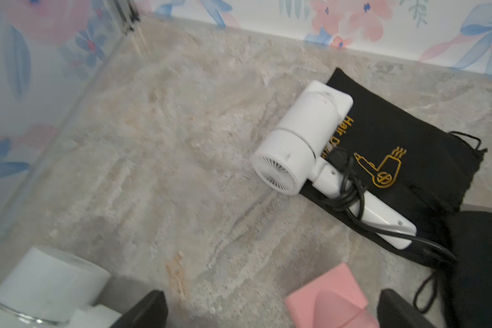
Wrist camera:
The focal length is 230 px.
If the gripper were moved 90 mm forward, would its fingertips pass beyond the white hair dryer @ (287, 161)? (yes/no) No
left or right: which way does the white hair dryer @ (287, 161) go to reach the black pouch @ (420, 164)? Right
Would a 100 mm advance along the gripper axis leave the fingertips short of the level of the black pouch @ (420, 164)? (yes/no) Yes
